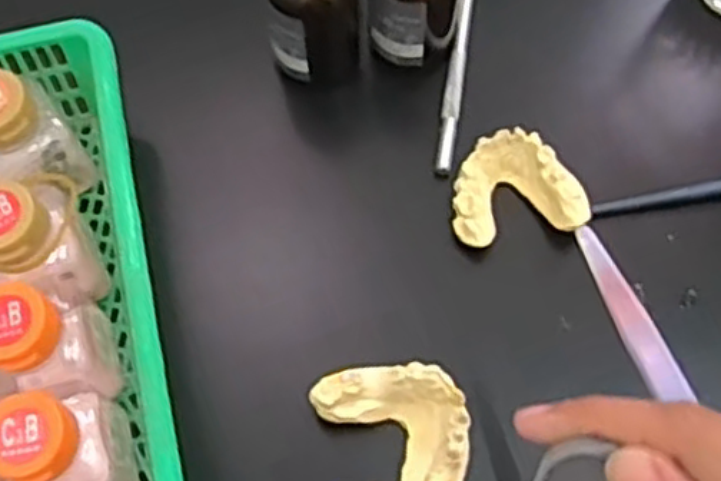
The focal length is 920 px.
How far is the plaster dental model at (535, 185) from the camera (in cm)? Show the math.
Endpoints: (451, 203), (590, 204)
Actual span ≈ 6.5 cm
Span in pixels = sqrt((590 - 451)^2 + (204 - 203)^2) = 139 px
Distance = focal length * actual span / span in pixels = 920 * 6.5 / 139 = 43.0 cm
